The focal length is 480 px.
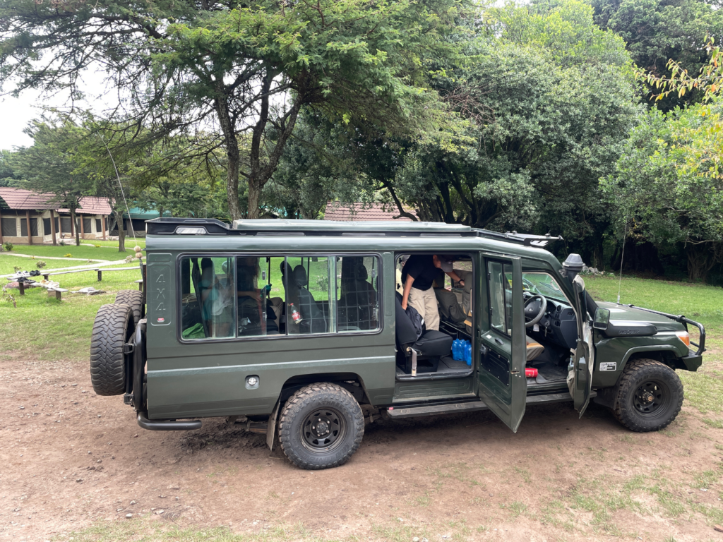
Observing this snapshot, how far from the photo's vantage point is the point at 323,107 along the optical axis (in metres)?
11.9

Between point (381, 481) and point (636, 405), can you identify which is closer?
point (381, 481)

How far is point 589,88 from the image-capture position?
16.5 metres

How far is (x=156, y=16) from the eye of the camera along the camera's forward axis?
31.3 feet

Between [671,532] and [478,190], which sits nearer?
[671,532]

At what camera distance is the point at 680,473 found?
482 centimetres

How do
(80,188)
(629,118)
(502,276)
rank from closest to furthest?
(502,276) → (629,118) → (80,188)

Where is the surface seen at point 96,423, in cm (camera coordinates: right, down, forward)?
(-330, 190, 599)

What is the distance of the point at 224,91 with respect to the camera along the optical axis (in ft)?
34.3

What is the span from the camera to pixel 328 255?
491 centimetres

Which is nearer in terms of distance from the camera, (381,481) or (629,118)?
(381,481)

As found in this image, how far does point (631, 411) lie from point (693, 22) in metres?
25.7

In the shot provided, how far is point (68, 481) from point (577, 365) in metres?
5.18

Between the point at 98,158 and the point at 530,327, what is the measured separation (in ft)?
35.3

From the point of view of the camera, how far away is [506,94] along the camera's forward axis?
53.7ft

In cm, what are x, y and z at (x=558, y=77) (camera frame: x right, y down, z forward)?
(685, -673, 1673)

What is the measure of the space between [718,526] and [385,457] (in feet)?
9.63

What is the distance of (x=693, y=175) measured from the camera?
11250 millimetres

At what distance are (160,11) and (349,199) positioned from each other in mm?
9554

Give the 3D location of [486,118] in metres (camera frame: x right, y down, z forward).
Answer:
(4.23, -5.13, 16.25)

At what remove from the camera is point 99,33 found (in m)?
10.5

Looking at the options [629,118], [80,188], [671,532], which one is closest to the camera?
[671,532]

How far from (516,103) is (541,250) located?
12735 millimetres
